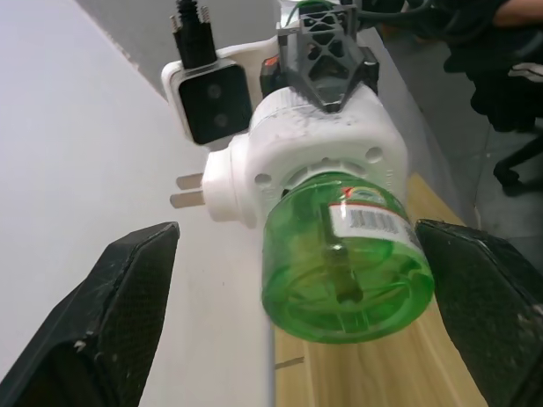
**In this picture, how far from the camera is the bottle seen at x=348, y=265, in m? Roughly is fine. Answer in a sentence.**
The z-distance from the camera to the bottle seen at x=348, y=265 is 0.08 m.

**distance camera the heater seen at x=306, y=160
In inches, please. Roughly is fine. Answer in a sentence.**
The heater seen at x=306, y=160 is at a depth of 4 in.

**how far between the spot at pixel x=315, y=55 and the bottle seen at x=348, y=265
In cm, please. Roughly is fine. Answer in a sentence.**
The distance separating the spot at pixel x=315, y=55 and the bottle seen at x=348, y=265 is roughly 8 cm.

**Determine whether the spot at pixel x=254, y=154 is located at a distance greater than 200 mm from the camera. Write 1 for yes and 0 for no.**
0

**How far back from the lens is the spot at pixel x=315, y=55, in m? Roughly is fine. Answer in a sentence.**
The z-distance from the camera to the spot at pixel x=315, y=55 is 0.13 m.

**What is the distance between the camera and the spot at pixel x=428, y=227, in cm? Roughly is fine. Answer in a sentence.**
The estimated depth of the spot at pixel x=428, y=227 from the camera is 9 cm.

